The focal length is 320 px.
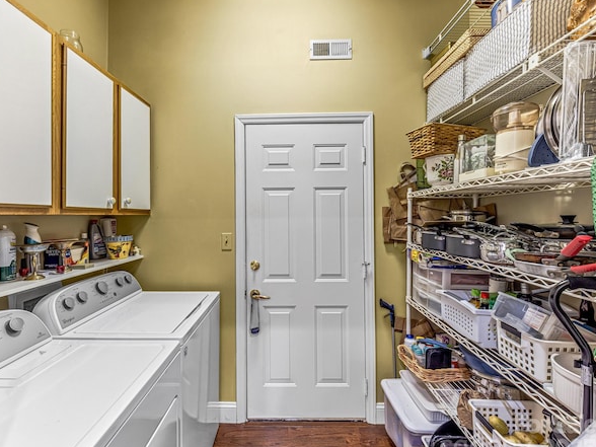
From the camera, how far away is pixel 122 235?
2.22 m

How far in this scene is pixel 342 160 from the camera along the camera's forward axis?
222cm

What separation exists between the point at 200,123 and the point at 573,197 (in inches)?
83.4

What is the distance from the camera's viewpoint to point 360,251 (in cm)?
221

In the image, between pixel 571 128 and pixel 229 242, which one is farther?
pixel 229 242

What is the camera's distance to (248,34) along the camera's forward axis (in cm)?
223

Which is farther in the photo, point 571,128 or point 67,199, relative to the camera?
point 67,199

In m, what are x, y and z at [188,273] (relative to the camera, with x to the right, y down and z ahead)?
(-0.78, 0.35, 2.24)

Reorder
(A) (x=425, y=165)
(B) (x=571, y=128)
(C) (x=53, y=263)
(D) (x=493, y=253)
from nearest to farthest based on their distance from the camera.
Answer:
(B) (x=571, y=128), (D) (x=493, y=253), (C) (x=53, y=263), (A) (x=425, y=165)

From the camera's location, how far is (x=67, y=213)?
143cm

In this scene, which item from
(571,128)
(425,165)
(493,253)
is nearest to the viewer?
(571,128)

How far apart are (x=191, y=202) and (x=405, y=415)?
1.87 meters

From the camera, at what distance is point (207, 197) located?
2245 mm

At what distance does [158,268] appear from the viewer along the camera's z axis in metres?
2.24

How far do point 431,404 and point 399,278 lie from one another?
792 millimetres

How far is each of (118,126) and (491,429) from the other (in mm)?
2267

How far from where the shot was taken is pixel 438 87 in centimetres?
200

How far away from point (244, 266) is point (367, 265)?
846 mm

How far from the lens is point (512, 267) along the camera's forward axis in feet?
3.82

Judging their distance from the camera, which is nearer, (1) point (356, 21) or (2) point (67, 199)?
(2) point (67, 199)

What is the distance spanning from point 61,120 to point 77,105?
0.14 metres

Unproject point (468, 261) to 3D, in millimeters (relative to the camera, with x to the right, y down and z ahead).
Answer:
(737, 163, 1387)

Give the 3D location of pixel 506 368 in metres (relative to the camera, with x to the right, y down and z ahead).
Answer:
(0.75, 0.52, 1.14)
